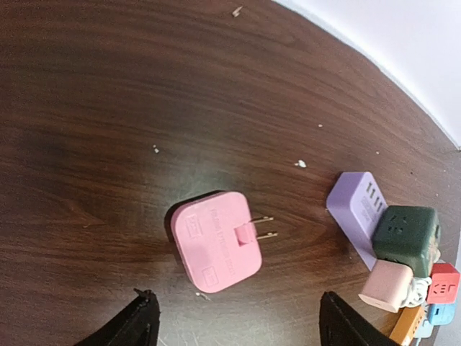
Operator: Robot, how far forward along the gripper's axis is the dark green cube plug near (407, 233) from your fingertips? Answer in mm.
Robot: About 86 millimeters
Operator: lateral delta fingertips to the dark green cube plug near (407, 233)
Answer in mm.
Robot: Right by 158 millimeters
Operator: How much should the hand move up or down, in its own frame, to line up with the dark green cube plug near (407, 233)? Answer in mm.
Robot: Down by 35 millimeters
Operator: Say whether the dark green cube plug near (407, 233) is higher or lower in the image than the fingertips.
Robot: Higher
